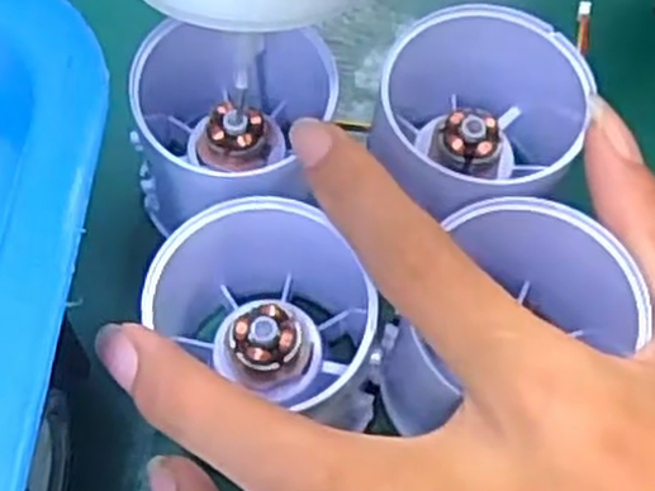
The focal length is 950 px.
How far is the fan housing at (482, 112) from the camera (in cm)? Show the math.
Edge pixels: (373, 112), (590, 112)
Actual size ≈ 5.7 cm
Size in the image = 590 - 373 = 217 px
Distance = focal length · actual size / size in the image = 950 · 5.7 / 217 = 25.0 cm
